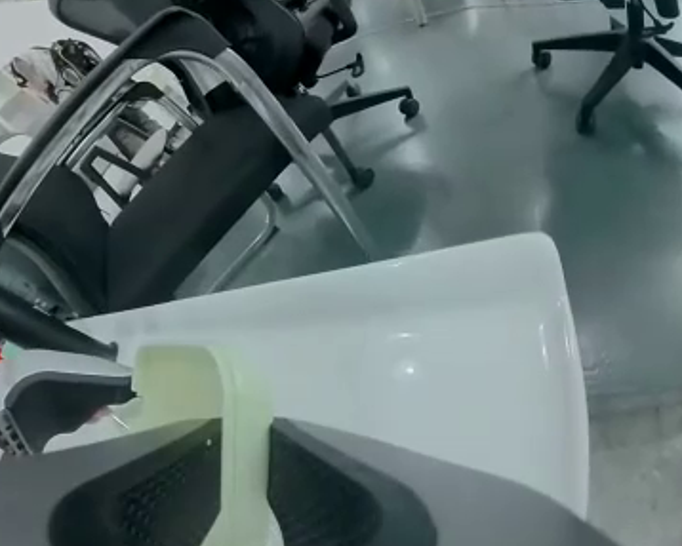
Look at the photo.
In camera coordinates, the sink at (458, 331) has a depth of 0.12 meters.
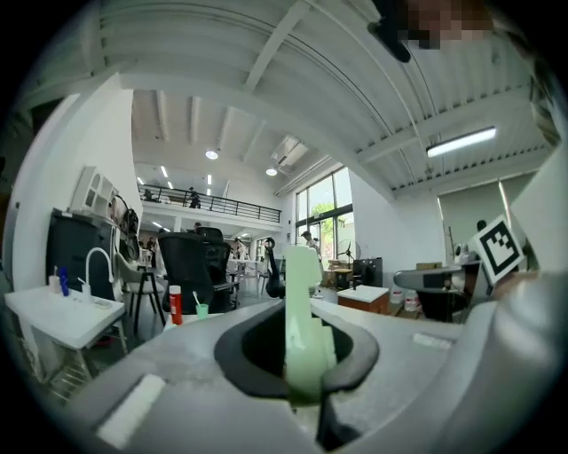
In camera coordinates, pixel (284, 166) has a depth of 6.20 meters.
